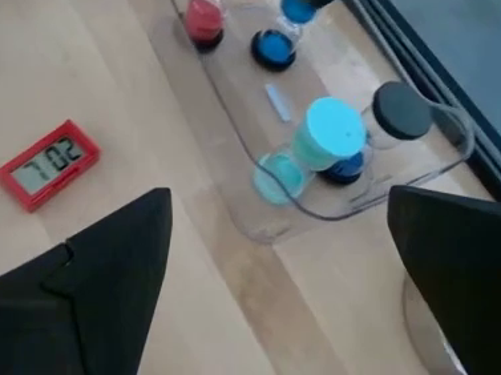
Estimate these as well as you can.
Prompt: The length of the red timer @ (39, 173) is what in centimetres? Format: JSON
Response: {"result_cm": 6.2}

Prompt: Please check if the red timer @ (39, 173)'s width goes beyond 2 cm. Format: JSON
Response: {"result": true}

